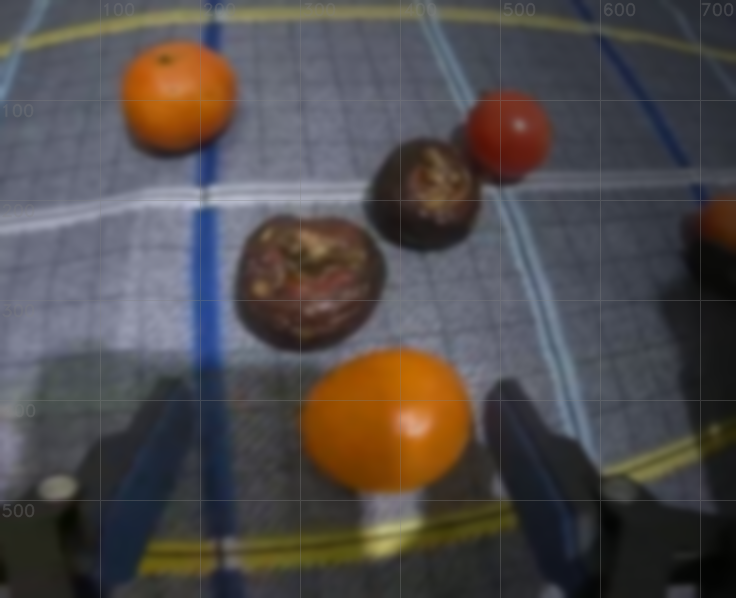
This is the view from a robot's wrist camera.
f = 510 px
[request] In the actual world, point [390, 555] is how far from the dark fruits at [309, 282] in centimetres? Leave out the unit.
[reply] 7.5
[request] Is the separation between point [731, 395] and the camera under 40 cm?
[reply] yes
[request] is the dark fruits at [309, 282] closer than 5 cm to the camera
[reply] no
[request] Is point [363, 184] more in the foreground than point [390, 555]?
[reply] no
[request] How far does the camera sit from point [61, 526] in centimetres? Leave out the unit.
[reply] 6.4
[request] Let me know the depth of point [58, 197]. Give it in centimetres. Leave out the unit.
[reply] 15.5
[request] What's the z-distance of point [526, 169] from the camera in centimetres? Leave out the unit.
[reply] 17.0
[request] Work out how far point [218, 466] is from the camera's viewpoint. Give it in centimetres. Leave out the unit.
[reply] 12.5
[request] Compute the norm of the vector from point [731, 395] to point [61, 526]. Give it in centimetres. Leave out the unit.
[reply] 20.3
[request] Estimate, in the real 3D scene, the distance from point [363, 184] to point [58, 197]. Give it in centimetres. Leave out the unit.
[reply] 11.0
